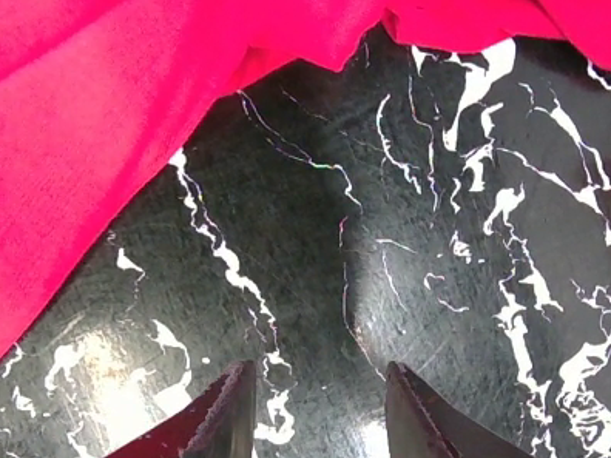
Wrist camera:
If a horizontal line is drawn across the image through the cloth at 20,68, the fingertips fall below it.
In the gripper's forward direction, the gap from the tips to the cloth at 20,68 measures 4.5in.
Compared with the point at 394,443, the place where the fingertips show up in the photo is higher.
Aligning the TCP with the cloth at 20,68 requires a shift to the left.
